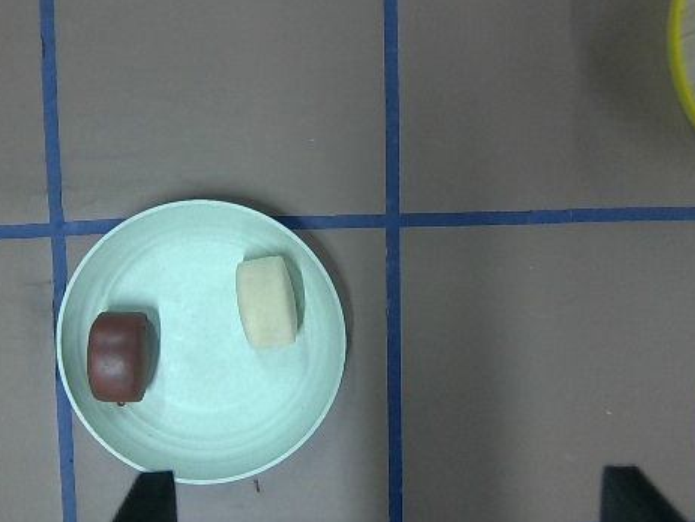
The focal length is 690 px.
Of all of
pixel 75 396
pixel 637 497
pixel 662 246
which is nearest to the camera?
pixel 637 497

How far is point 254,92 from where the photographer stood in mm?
492

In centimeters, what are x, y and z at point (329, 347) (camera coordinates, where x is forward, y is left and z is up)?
(50.0, 1.3, -6.2)

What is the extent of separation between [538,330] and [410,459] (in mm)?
135

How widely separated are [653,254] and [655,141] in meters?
0.08

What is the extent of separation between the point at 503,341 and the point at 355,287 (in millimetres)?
118

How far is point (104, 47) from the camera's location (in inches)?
19.02

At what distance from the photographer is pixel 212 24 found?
1.591 ft

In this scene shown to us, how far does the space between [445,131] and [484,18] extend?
0.09 metres

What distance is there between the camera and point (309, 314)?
19.87 inches

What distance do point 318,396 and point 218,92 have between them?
230 millimetres

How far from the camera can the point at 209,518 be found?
0.52m

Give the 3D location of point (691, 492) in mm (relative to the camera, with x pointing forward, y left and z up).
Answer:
(540, -261, -176)

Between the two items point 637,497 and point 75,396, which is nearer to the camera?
point 637,497

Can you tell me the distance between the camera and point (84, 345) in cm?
49.6

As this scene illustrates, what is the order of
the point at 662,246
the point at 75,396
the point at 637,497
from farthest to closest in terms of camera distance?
the point at 662,246, the point at 75,396, the point at 637,497

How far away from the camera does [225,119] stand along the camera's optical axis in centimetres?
49.3

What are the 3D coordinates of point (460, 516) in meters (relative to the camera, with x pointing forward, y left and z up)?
(0.533, -0.085, -0.193)

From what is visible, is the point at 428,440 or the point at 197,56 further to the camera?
the point at 428,440

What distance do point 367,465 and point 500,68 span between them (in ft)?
1.01

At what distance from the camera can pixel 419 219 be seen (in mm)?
507

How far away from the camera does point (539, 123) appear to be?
50.4cm

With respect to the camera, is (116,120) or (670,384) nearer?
(116,120)
